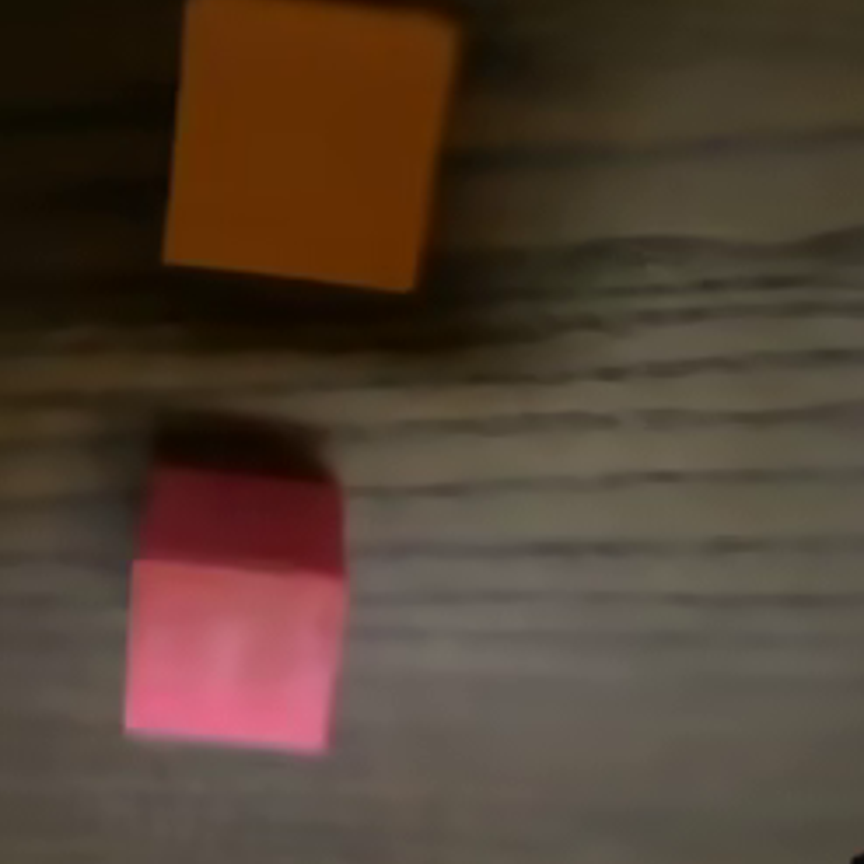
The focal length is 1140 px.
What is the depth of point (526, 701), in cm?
17.4
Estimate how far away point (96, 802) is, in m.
0.183
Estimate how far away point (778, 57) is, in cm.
13.3
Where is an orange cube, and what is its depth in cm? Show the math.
Location: (313, 82)
Edge pixels: (291, 275), (325, 0)
Apparent size = sqrt((325 - 291)^2 + (275 - 0)^2) = 277 px
Real size: about 2.6 cm
Distance = focal length * real size / apparent size = 1140 * 2.6 / 277 = 10.7 cm
